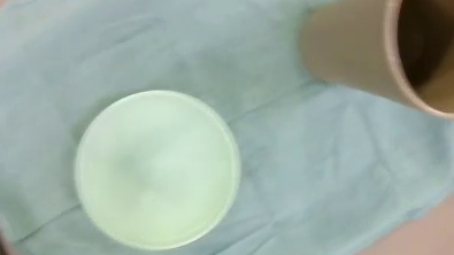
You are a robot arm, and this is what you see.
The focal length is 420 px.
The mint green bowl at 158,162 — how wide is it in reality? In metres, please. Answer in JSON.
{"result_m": 0.122}
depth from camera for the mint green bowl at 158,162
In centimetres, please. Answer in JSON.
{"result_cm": 33.0}
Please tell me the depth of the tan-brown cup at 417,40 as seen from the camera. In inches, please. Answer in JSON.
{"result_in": 11.9}
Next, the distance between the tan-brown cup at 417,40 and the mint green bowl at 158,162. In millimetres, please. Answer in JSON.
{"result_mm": 229}
